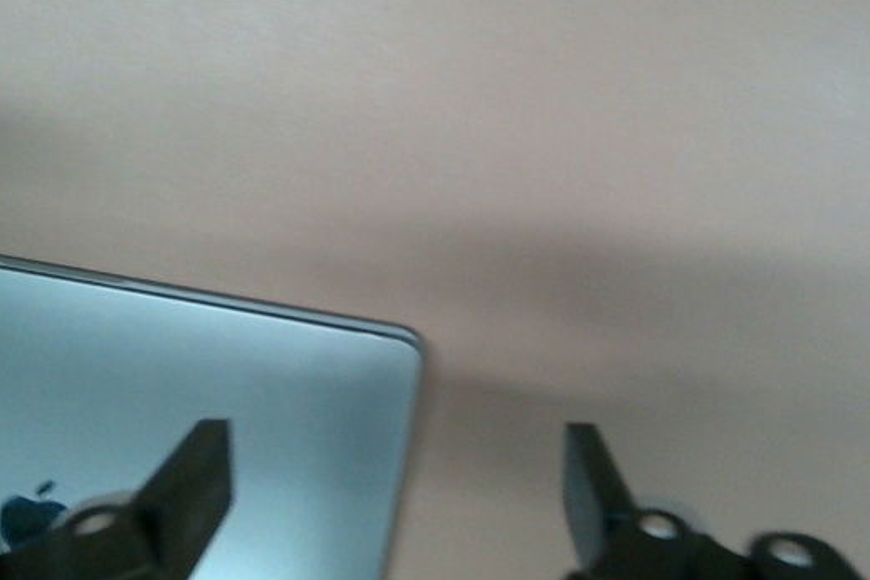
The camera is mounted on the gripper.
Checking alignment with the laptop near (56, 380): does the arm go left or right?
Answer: left
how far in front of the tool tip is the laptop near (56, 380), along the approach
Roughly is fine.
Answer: 0.10 m
